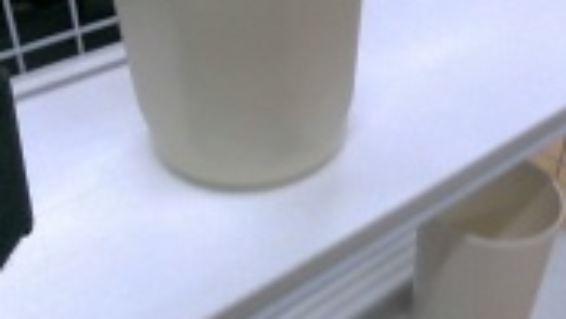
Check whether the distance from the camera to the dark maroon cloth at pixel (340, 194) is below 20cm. I can't answer that: there isn't a dark maroon cloth in the photo.
Locate a small cream cup and estimate the distance from the camera (centimetres). (479, 271), 34cm
How far does the spot at (206, 14) lie from the point of view of this shot? Roughly is fine. 18cm
Distance between the spot at (105, 118) and the spot at (102, 213) please
Roughly is fine. 5cm
